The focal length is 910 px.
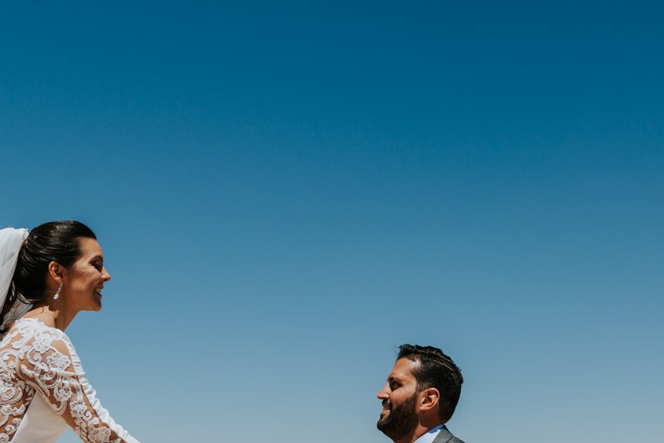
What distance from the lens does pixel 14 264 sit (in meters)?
4.48

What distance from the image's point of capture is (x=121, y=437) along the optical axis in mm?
4254

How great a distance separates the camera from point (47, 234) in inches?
177

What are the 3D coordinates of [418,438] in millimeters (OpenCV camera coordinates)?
(437, 1088, 4498)

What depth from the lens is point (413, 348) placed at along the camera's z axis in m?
4.72

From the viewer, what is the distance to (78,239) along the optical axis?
4.50 m

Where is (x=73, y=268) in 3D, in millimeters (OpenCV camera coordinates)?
(-1219, 228, 4447)

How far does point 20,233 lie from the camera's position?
4566 millimetres

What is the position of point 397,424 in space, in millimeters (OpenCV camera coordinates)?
(333, 1020, 4521)

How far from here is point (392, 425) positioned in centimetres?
453

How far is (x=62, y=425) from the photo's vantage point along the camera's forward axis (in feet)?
13.7

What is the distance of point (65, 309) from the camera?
448 cm
